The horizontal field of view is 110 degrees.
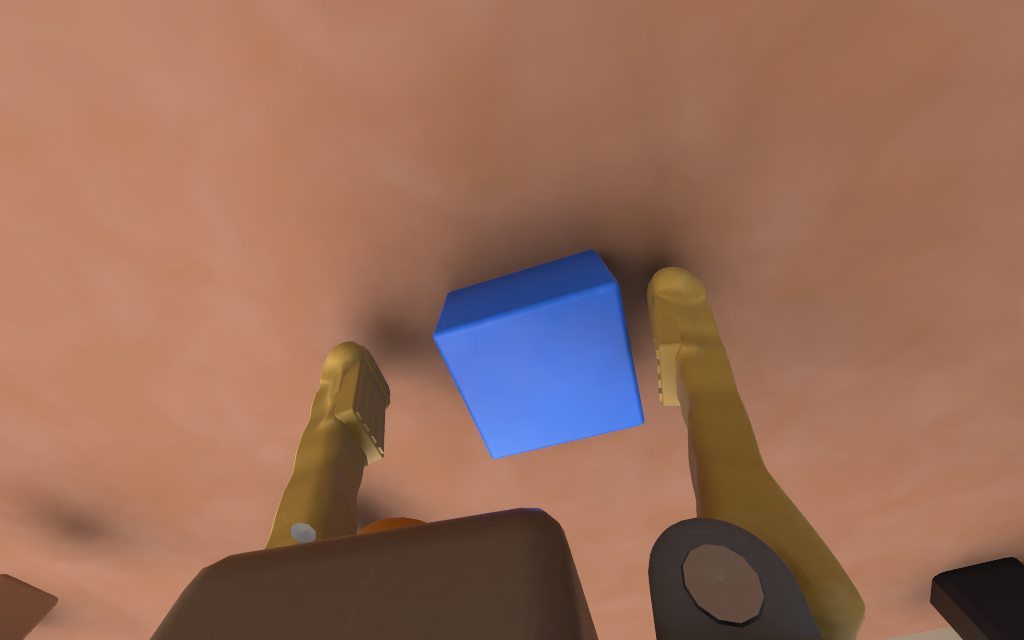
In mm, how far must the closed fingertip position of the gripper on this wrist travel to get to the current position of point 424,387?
53

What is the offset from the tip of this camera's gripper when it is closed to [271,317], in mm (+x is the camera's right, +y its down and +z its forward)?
(-96, -8, 10)

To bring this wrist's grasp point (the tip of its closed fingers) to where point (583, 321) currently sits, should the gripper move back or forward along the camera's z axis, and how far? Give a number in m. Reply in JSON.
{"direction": "back", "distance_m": 0.024}

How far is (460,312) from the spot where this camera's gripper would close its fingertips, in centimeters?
2.3

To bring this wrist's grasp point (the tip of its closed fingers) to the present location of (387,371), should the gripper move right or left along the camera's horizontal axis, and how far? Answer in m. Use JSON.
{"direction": "left", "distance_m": 0.053}

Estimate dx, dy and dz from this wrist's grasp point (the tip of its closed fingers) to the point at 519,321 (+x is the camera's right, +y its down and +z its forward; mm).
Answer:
(4, -6, -25)

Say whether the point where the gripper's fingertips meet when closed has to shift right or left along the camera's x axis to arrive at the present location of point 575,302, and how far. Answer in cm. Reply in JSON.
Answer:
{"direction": "right", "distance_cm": 2.0}

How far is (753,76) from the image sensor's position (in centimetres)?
10.9

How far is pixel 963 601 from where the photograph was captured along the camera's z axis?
0.759 feet

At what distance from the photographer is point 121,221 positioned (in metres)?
0.127

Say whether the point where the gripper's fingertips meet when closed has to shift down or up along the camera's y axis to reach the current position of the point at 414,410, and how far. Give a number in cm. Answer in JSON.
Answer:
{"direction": "down", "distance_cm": 3.6}

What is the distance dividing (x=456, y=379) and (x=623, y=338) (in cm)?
5.6

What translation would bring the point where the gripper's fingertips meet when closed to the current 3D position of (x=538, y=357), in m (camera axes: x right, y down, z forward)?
(0.010, 0.006, -0.018)

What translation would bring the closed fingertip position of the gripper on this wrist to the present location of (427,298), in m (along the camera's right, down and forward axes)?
(-0.032, -0.015, 0.007)

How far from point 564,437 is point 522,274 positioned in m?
0.063

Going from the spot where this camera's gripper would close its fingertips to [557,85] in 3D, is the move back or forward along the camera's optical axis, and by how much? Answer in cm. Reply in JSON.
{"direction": "back", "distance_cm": 2.6}

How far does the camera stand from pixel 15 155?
0.383 ft

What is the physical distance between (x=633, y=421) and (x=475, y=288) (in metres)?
0.076

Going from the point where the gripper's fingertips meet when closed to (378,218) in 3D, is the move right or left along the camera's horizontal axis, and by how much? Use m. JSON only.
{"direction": "left", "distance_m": 0.046}

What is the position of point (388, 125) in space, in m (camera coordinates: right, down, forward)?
(-0.039, -0.061, 0.114)
